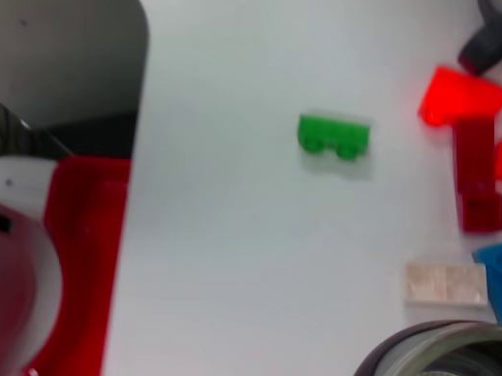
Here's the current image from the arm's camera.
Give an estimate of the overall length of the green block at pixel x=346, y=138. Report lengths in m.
0.032m
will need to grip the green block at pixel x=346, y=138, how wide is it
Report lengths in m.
0.014m
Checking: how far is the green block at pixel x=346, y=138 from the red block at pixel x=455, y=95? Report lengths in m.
0.052m
